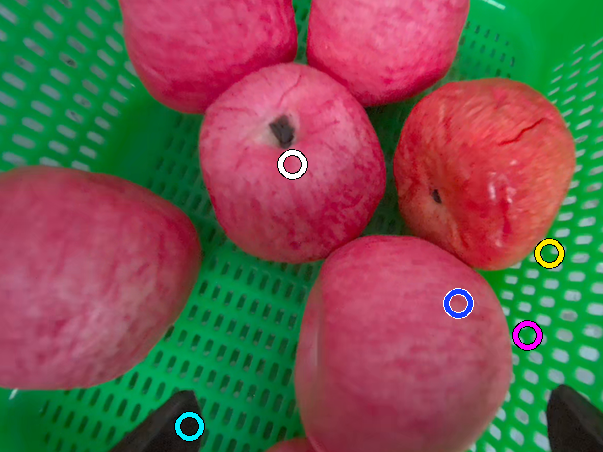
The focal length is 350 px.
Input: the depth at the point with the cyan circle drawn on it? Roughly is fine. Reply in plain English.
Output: From the lens, the point with the cyan circle drawn on it is about 97 mm away.
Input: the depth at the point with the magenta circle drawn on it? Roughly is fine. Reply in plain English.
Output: The z-distance from the camera to the point with the magenta circle drawn on it is 135 mm.
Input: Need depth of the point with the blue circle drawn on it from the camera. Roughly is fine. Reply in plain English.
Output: Looking through the camera, the point with the blue circle drawn on it is about 105 mm away.
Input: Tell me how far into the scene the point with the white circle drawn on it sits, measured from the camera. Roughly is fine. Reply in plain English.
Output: By my estimate, the point with the white circle drawn on it is 125 mm from the camera.
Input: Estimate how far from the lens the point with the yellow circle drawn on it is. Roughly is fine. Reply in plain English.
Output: The point with the yellow circle drawn on it sits 134 mm from the camera.
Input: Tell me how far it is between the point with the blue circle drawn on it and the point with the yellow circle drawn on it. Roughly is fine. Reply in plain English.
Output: The straight-line distance between the point with the blue circle drawn on it and the point with the yellow circle drawn on it is 65 mm.
